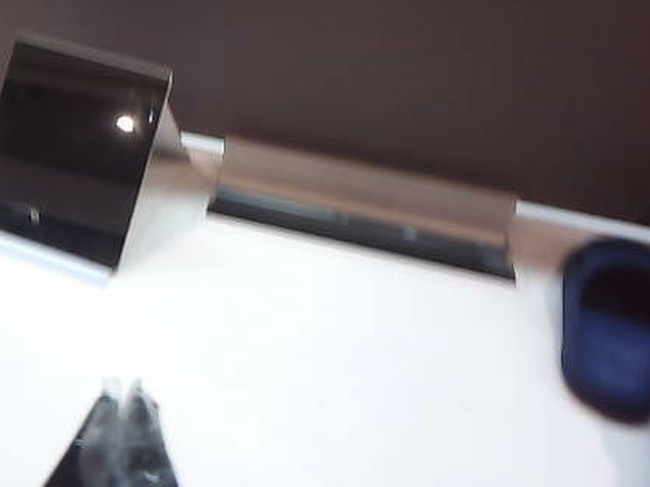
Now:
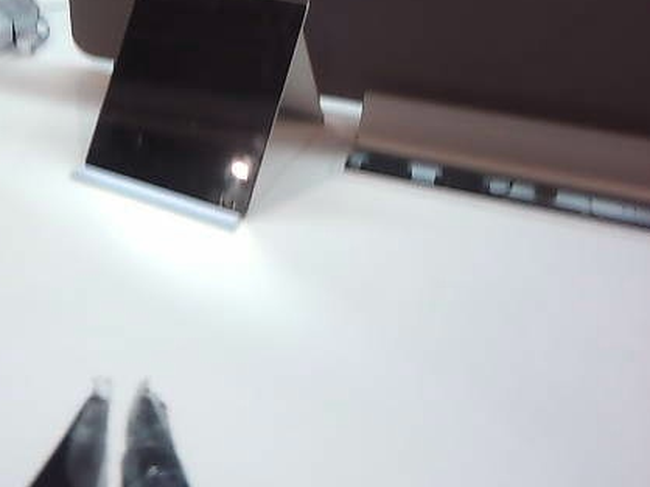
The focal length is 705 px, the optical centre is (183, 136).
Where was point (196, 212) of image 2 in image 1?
[71, 269]
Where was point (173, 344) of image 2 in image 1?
[50, 414]
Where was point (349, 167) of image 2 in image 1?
[211, 211]
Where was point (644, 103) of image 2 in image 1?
[454, 152]
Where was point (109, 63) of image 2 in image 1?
out of view
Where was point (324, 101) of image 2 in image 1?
[189, 140]
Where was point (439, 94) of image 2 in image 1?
[290, 137]
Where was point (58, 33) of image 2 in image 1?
out of view
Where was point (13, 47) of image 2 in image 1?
out of view
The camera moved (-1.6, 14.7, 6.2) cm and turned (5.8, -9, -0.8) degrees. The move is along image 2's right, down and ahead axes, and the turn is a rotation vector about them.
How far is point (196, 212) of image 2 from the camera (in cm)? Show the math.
Same point in image 1: (71, 269)
Lens distortion: small
Corrected for the turn = (71, 269) rotated by (-5.8, 9, 0.8) degrees = (179, 342)
Disparity in y = 342 - 212 = 130 px
Pixels from centre = 342 - 136 = 206 px
Depth = (focal length * move down - pixels from centre * move ahead) / disparity = (705 * 14.7 - 206 * 6.2) / 130 = (10363.5 - 1277.2) / 130 = 9086.3 / 130 = 69.9 cm
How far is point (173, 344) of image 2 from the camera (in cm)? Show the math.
Same point in image 1: (50, 414)
Lens distortion: small
Corrected for the turn = (50, 414) rotated by (-5.8, 9, 0.8) degrees = (154, 493)
Disparity in y = 493 - 344 = 149 px
Pixels from centre = 493 - 136 = 357 px
Depth = (focal length * move down - pixels from centre * move ahead) / disparity = (705 * 14.7 - 357 * 6.2) / 149 = (10363.5 - 2213.4) / 149 = 8150.1 / 149 = 54.7 cm
